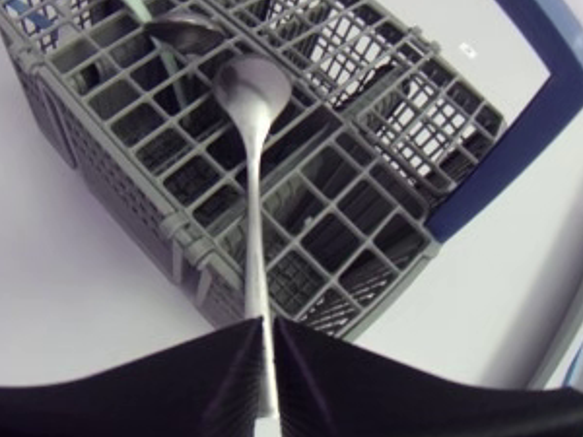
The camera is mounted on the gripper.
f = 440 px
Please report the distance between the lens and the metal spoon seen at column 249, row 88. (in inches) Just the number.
6
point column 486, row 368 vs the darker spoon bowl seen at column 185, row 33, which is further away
point column 486, row 368
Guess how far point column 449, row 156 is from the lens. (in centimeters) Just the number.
17
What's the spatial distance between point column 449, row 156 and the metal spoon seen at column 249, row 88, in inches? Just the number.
3
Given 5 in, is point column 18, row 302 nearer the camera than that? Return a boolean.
False
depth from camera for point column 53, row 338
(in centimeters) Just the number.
22
